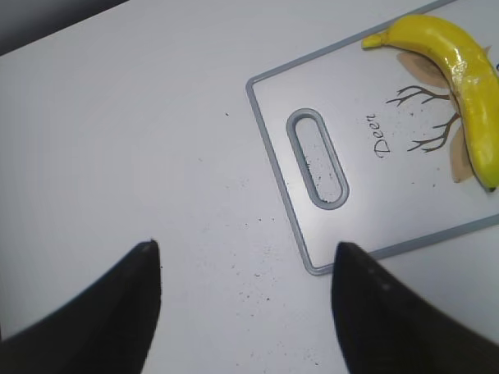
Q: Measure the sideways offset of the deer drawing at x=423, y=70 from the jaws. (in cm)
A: 18.3 cm to the right
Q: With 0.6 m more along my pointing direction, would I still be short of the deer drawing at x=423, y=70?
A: No
